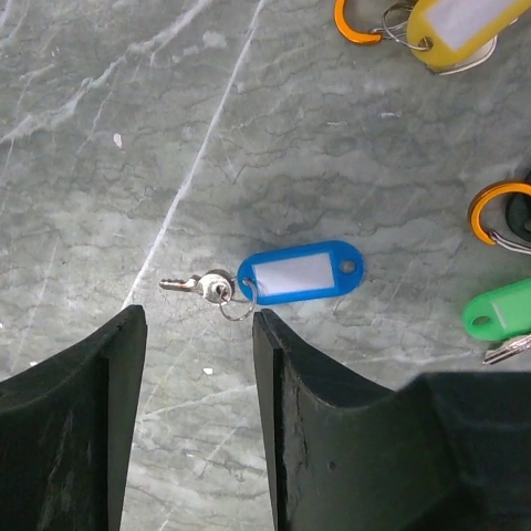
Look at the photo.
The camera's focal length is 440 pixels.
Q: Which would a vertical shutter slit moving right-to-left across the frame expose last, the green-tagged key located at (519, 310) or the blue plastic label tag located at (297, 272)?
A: The blue plastic label tag
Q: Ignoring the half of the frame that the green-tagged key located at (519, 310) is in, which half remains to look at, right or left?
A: Left
